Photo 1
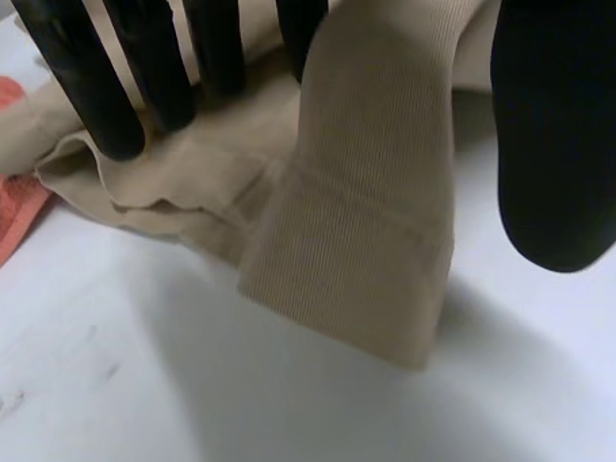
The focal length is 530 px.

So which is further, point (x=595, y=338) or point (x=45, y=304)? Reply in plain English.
The more distant is point (x=45, y=304).
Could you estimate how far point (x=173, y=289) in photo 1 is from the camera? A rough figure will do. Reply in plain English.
It's about 20cm away.
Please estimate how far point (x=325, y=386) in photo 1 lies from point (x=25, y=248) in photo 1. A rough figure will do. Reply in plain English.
Estimated: 18cm.
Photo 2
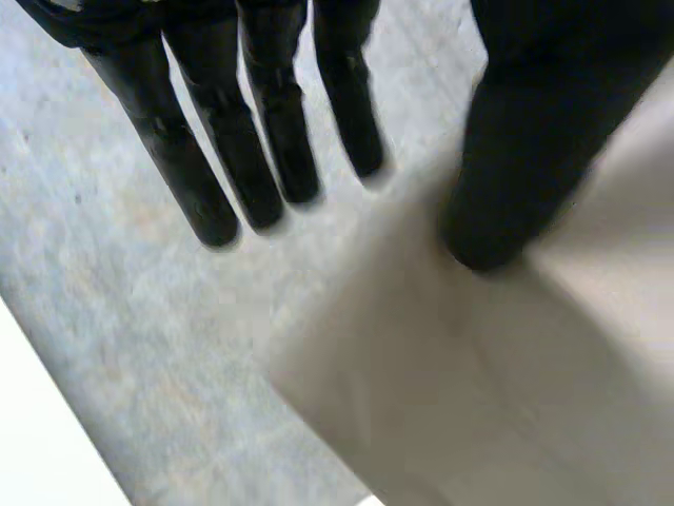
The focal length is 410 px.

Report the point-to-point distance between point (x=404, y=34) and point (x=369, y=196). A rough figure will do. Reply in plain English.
Close to 21cm.
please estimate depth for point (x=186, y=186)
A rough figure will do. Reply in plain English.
Approximately 12cm.
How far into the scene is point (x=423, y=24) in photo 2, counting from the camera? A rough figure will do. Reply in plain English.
Maybe 50cm.
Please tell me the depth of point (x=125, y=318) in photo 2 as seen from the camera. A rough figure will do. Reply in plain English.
47cm or so.
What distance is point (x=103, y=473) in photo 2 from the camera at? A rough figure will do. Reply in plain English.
Looks like 47cm.
